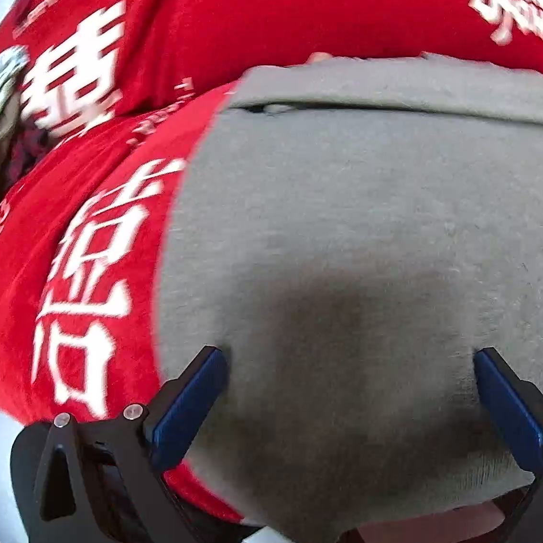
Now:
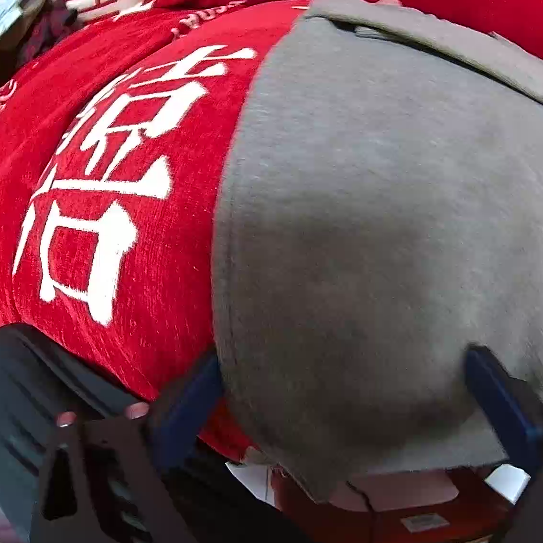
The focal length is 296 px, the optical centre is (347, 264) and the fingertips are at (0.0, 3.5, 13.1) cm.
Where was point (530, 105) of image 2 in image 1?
[446, 125]
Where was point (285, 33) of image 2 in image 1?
[200, 138]
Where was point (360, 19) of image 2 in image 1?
[266, 98]
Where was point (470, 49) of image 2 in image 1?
[376, 88]
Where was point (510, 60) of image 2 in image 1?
[422, 83]
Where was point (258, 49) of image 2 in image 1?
[184, 159]
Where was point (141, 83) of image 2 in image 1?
[101, 209]
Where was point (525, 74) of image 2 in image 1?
[441, 92]
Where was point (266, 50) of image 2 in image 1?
[186, 161]
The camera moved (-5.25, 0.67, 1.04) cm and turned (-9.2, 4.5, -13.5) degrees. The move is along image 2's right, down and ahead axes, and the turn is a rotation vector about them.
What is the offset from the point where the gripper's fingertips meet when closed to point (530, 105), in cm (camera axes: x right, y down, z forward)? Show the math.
Match in image 1: (446, 125)
Lens distortion: too large to triangulate
Depth by eye ≈ 16.1 cm
Right of the camera ≈ 13.3 cm
Down from the camera ≈ -11.6 cm
Offset = (right, down, depth) − fingertips = (13.3, -11.6, 16.1) − (0.0, 3.5, 13.1) = (13.3, -15.1, 3.0) cm
Would the fingertips close on that exact spot? no
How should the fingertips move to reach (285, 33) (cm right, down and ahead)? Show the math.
Match in image 1: (200, 138)
Lens distortion: too large to triangulate
Depth by eye ≈ 17.3 cm
Right of the camera ≈ -4.8 cm
Down from the camera ≈ -17.9 cm
Offset = (right, down, depth) − fingertips = (-4.8, -17.9, 17.3) − (0.0, 3.5, 13.1) = (-4.8, -21.4, 4.2) cm
Would the fingertips close on that exact spot? no
